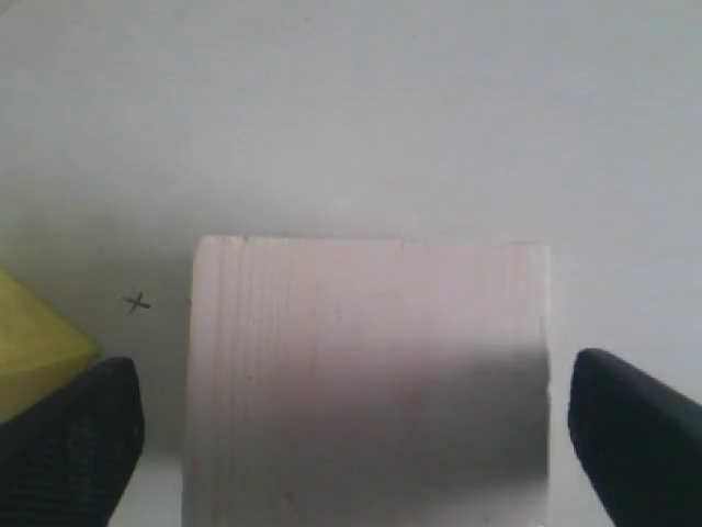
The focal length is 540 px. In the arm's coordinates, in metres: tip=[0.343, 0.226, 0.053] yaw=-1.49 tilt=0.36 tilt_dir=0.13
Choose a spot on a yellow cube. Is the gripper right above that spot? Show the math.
Yellow cube: at (45, 351)
Spot straight below the gripper: (356, 394)
Offset right in the picture: about -0.098 m
Offset up in the picture: about -0.003 m
Picture right, in the arm's axes = (cos(yaw), sin(yaw)) = (cos(-1.49), sin(-1.49)) = (0.081, -0.997)
Picture up, in the arm's axes = (-sin(yaw), cos(yaw)) = (0.997, 0.081)
Move = offset right * picture right + offset up * picture up = -0.098 * (0.081, -0.997) + (-0.003) * (0.997, 0.081) = (-0.011, 0.097) m
Target = tip + move = (0.343, 0.226) + (-0.011, 0.097) = (0.332, 0.323) m
Length of the move = sqrt((-0.011)^2 + 0.097^2) = 0.098 m
Lined up (within 0.02 m)? 0.098 >= 0.02, so no
